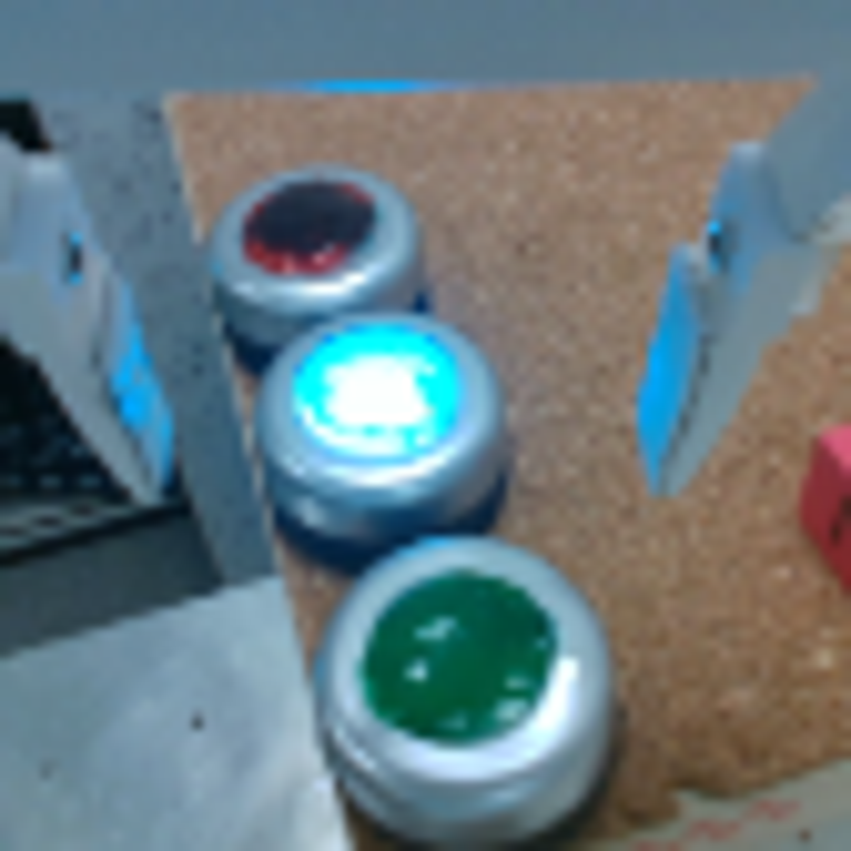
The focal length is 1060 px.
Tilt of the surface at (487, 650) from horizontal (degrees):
8 deg
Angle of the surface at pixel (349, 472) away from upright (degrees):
52 deg
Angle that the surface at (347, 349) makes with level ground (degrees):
2 deg
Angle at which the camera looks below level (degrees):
50 deg
